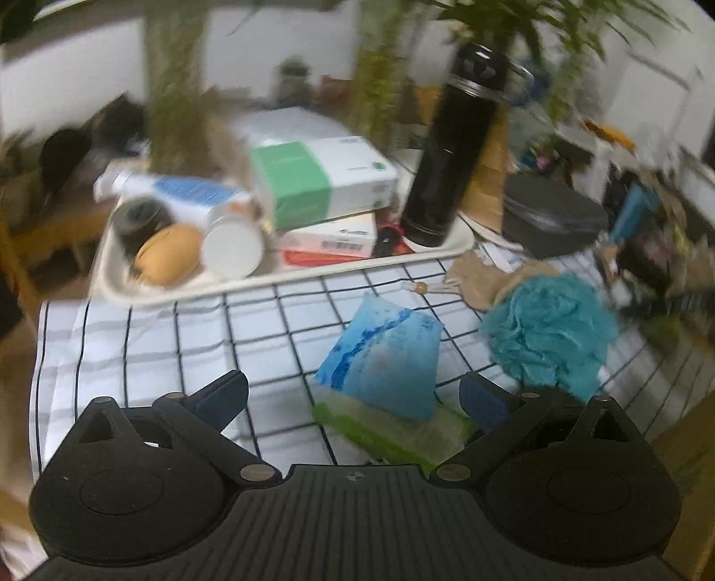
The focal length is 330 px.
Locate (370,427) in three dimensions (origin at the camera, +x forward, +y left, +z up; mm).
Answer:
(199, -10, -82)

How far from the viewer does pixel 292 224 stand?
0.304m

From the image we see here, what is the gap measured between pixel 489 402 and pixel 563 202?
443mm

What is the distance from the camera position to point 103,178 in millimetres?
314

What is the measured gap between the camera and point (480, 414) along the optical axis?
113mm

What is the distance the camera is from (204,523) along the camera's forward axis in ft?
0.138

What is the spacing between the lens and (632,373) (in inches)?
11.80

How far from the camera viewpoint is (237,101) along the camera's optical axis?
2.101ft

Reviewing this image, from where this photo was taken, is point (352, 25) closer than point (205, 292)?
No

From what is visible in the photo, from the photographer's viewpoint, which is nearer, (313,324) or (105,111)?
(313,324)

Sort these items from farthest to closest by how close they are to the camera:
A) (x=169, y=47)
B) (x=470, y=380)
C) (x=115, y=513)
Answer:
(x=169, y=47) > (x=470, y=380) > (x=115, y=513)

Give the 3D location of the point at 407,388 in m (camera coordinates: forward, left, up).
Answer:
(0.214, -0.035, -0.061)

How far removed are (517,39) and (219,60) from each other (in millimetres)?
697

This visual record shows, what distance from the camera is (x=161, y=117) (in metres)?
0.297

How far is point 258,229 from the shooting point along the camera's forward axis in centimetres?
26.9

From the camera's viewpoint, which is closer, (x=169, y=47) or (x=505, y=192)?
(x=169, y=47)

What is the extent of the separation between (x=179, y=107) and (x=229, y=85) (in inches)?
21.05

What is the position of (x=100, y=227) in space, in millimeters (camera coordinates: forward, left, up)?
(480, 480, 132)

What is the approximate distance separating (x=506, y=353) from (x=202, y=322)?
255 mm

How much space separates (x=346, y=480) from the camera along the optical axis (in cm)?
5.8

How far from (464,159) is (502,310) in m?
0.168

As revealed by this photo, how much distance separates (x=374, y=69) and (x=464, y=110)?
14.9 cm

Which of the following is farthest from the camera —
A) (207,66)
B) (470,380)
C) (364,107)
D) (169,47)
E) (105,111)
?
(207,66)
